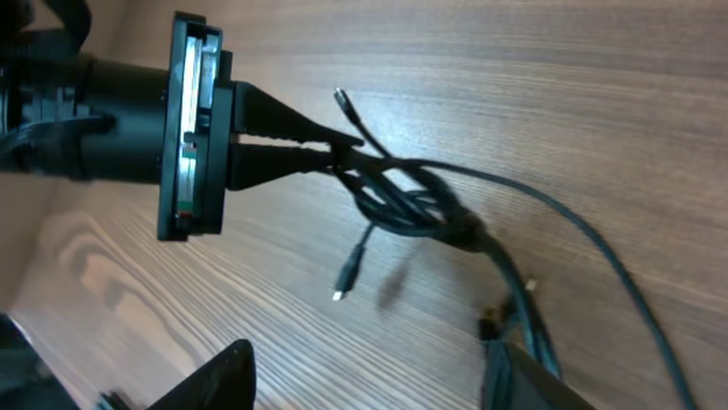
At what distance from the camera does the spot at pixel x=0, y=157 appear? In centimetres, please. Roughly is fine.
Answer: 18 centimetres.
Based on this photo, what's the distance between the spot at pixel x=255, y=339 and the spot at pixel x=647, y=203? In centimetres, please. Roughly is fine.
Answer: 39 centimetres.
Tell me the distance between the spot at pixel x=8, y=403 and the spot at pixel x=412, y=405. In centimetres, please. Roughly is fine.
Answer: 227 centimetres.
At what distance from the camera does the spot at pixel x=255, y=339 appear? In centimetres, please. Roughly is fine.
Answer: 48 centimetres.
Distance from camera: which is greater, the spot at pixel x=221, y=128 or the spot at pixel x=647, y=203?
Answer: The spot at pixel x=647, y=203.
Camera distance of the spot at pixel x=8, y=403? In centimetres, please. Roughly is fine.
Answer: 189 centimetres.
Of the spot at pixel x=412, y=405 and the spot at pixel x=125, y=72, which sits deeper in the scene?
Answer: The spot at pixel x=412, y=405.
